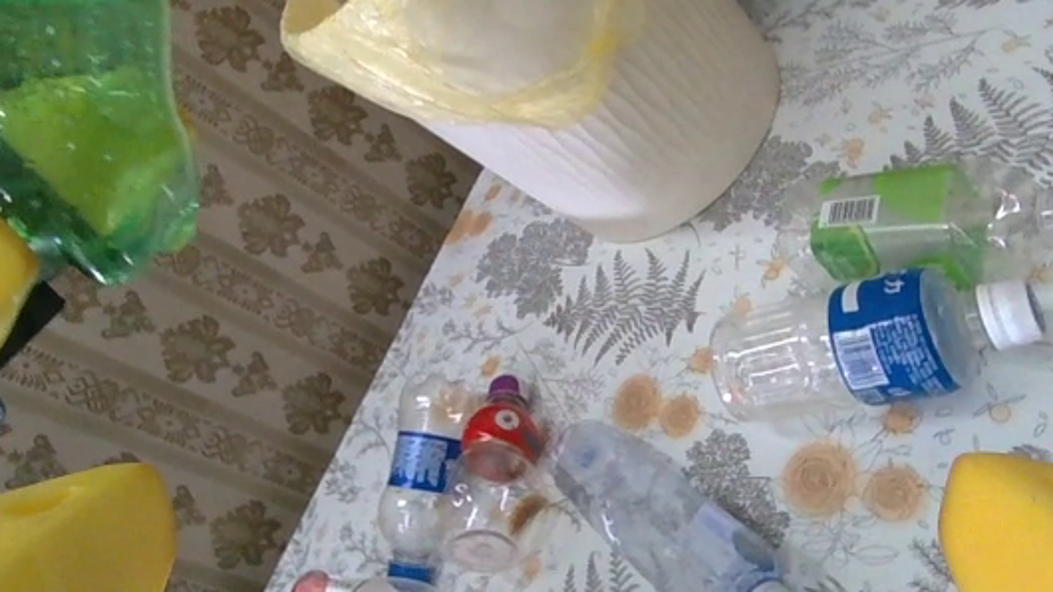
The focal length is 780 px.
<question>Before the grasp: does the blue-labelled bottle seen at (893, 336) fit within a 0.08 meters grip aperture?
a) Yes
b) No</question>
<answer>a</answer>
<question>Given the green-label bottle seen at (40, 108) and the blue-labelled bottle seen at (893, 336), return the one farther from the camera.
a) the blue-labelled bottle
b) the green-label bottle</question>
<answer>a</answer>
<question>How far does the blue-labelled bottle seen at (893, 336) extend at its longest?
a) 0.28 meters
b) 0.16 meters</question>
<answer>b</answer>
